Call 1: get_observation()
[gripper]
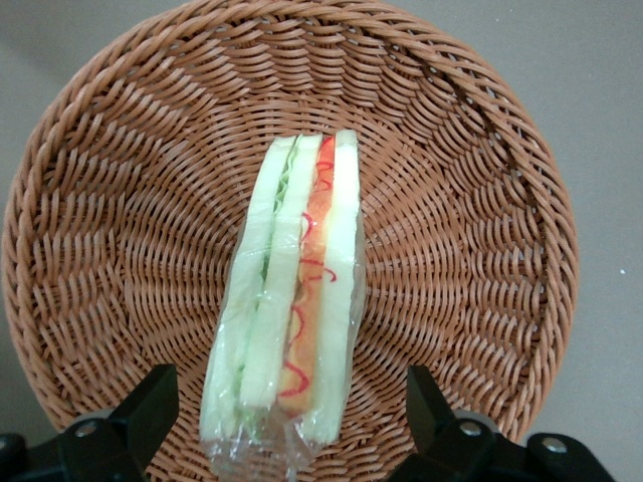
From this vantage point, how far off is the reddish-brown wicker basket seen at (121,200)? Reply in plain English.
Looking through the camera, the reddish-brown wicker basket seen at (121,200) is about 23.2cm away.
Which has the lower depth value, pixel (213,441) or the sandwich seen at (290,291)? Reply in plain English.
Comparing pixel (213,441) and the sandwich seen at (290,291), the smaller distance from the camera belongs to pixel (213,441).
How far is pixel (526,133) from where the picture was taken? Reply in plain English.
The distance between the lens and pixel (526,133) is 18.2cm.
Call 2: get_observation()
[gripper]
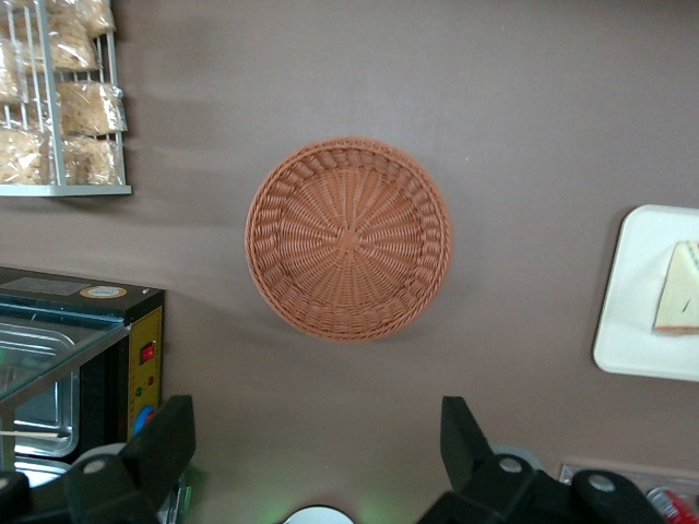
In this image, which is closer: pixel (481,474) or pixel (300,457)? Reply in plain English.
Between pixel (481,474) and pixel (300,457), the one closer to the camera is pixel (481,474).
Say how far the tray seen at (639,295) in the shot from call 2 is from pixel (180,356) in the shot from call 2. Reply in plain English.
The distance from the tray seen at (639,295) in the shot from call 2 to pixel (180,356) in the shot from call 2 is 73.9cm.
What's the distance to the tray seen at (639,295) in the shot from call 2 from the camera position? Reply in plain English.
The distance from the camera to the tray seen at (639,295) in the shot from call 2 is 65.1cm.
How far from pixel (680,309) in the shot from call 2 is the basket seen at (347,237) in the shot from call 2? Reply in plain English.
The vector from the basket seen at (347,237) in the shot from call 2 to pixel (680,309) in the shot from call 2 has a length of 52.8cm.
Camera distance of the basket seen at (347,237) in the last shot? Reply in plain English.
The depth of the basket seen at (347,237) in the last shot is 63.9cm.
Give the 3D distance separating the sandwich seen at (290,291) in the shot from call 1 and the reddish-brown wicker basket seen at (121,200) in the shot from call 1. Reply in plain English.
The real-world distance between the sandwich seen at (290,291) in the shot from call 1 and the reddish-brown wicker basket seen at (121,200) in the shot from call 1 is approximately 14.5cm.
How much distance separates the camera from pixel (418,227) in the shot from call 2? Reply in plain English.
Pixel (418,227) in the shot from call 2 has a depth from the camera of 62.9cm.
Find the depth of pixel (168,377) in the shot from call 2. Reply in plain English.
Pixel (168,377) in the shot from call 2 sits 71.0cm from the camera.
